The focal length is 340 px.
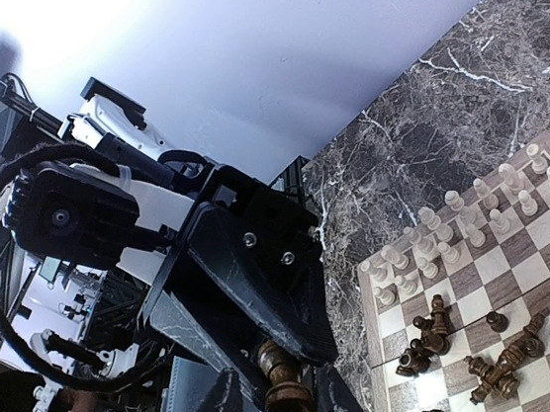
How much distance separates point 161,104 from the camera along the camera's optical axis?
28.08 inches

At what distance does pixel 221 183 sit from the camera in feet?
0.55

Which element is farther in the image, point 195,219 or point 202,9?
point 202,9

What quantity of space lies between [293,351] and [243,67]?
661mm

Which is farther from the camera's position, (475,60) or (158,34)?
(158,34)

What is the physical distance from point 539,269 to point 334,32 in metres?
0.57

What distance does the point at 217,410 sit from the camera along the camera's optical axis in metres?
0.07

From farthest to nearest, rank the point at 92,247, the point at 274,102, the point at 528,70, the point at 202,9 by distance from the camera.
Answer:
the point at 274,102 → the point at 202,9 → the point at 528,70 → the point at 92,247

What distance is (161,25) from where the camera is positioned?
59.5cm

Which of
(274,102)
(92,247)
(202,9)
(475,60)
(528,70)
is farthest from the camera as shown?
(274,102)

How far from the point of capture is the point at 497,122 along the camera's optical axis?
0.37 m

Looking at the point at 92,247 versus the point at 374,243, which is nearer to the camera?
the point at 92,247

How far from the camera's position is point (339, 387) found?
0.08m

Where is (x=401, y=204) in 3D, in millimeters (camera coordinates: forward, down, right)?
(449, -3, 175)

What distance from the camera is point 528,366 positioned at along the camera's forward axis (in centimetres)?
19.3

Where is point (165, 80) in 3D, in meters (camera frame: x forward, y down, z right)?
(0.676, -0.272, -0.237)

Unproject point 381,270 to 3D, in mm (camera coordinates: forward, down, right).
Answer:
(375, 74, 123)

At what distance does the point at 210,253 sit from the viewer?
0.433 ft

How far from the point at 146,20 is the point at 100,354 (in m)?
0.96

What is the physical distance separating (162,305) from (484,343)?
0.26 m

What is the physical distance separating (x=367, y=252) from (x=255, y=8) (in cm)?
49.3

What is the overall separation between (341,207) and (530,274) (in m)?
0.35

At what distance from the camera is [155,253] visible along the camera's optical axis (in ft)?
0.56
